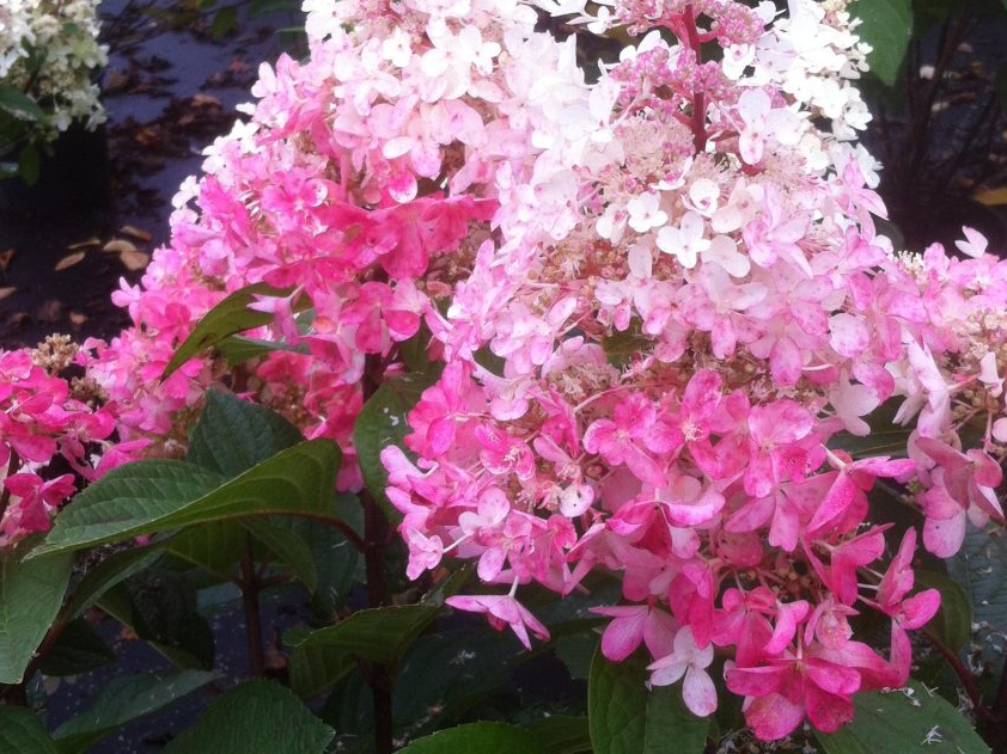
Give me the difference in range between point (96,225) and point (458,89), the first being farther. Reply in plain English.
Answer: 1.116 m.
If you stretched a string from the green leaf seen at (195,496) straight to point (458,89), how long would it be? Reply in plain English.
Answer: I'd say 0.213 m.
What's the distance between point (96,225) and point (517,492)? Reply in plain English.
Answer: They're about 1.280 m apart.
